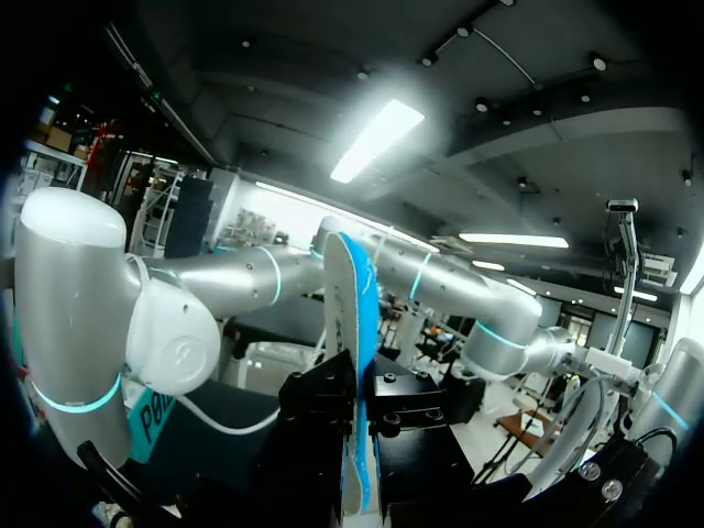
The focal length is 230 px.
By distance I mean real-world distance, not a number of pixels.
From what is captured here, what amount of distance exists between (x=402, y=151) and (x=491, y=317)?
145.32 inches

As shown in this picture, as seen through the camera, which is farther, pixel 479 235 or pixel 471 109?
pixel 479 235

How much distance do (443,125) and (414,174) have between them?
133.1 centimetres

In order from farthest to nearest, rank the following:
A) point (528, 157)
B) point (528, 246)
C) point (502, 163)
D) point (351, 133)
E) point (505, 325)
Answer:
1. point (528, 246)
2. point (351, 133)
3. point (502, 163)
4. point (528, 157)
5. point (505, 325)

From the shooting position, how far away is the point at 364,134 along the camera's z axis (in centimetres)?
198.6

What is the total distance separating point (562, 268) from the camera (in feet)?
14.291

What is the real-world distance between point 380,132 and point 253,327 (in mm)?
1901

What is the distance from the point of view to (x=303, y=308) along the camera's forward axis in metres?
1.964

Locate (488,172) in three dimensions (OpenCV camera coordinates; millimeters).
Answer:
(2006, -1596, 3041)

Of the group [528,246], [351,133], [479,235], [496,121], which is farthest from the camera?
[528,246]

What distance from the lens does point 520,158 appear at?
2.399 metres

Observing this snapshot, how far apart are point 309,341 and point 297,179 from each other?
18.138 ft

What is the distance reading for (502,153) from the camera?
2049 mm

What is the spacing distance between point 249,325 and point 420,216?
6.055 metres

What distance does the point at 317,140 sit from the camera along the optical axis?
13.213 ft

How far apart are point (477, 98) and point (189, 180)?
284.9cm

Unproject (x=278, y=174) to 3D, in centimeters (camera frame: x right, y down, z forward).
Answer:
(-226.2, -266.3, 559.9)

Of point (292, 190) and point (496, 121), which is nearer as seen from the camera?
point (496, 121)

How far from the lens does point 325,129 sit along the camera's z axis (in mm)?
3533

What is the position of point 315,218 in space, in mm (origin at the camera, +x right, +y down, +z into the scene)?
(-1363, -1567, 6482)

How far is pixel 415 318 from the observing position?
7.364 ft

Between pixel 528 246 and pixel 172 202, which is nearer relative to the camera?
pixel 172 202

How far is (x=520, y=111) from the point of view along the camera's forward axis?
147.1 cm
